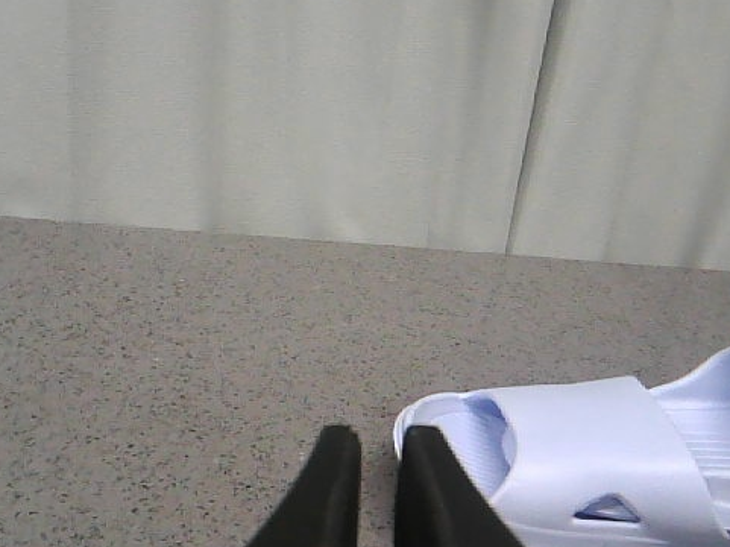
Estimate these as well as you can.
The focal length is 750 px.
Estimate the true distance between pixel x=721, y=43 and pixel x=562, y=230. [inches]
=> 7.8 in.
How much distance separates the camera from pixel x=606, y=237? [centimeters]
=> 67.1 cm.
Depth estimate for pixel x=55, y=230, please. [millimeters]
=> 562 mm.
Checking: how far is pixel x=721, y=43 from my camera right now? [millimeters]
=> 616 mm.
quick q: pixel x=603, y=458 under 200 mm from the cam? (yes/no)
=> No.
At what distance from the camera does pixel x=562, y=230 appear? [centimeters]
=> 65.6 cm.
